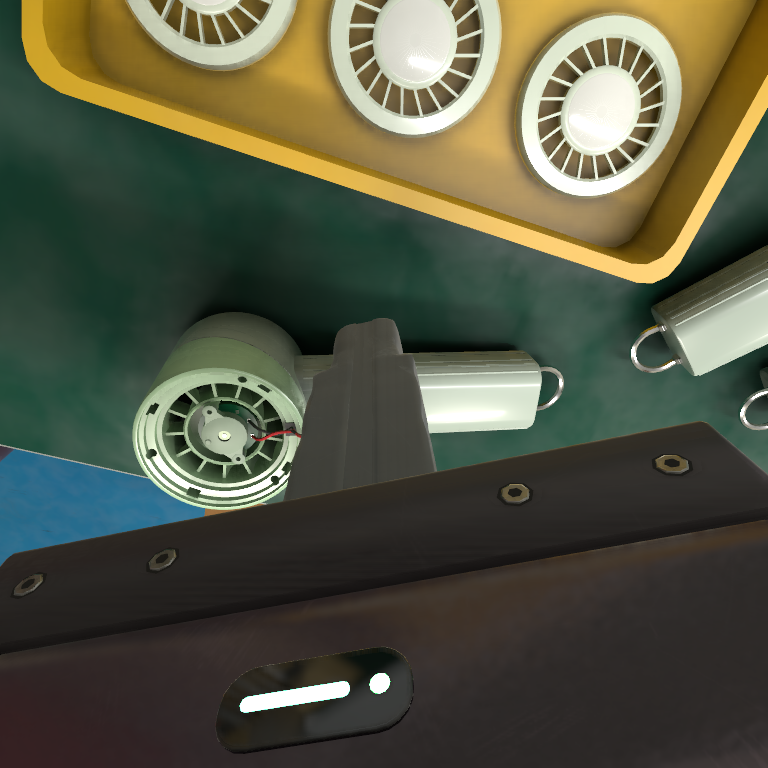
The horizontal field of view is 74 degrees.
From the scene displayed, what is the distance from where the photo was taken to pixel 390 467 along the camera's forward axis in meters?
0.097

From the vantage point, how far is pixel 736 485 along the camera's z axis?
2.39 inches

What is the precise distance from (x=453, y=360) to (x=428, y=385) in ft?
0.061

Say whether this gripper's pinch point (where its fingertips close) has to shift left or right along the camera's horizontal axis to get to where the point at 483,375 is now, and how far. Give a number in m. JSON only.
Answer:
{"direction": "right", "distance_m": 0.047}

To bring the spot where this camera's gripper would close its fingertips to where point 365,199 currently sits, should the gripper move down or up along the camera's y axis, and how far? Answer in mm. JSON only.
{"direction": "up", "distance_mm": 65}

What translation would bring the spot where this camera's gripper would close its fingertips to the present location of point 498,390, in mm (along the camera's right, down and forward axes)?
(54, 15, 33)

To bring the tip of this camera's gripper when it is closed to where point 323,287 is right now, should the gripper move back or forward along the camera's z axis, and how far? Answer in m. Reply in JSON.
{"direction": "forward", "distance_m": 0.041}

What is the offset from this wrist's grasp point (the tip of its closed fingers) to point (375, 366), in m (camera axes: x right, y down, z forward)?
(0.002, 0.007, -0.044)

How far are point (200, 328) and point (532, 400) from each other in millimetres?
146

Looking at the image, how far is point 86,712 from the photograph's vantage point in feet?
0.171

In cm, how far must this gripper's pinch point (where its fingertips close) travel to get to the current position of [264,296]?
7.1

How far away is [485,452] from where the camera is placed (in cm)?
26.8

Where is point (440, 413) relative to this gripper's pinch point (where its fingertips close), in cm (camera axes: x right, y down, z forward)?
(2.9, 2.5, 3.4)

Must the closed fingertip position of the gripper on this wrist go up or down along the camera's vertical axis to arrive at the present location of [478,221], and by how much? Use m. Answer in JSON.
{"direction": "up", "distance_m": 0.048}

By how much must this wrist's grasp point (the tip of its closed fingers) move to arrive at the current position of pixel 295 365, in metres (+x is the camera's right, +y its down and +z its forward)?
(-0.033, 0.004, 0.025)

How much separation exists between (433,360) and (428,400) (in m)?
0.018

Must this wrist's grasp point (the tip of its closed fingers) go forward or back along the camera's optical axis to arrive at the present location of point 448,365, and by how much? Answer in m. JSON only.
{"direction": "forward", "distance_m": 0.031}

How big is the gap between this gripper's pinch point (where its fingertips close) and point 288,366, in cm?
3.9

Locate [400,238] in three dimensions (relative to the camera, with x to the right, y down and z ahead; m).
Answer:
(0.007, -0.063, 0.218)

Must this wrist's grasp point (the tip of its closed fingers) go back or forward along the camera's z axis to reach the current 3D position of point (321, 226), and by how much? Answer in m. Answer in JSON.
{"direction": "forward", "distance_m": 0.030}
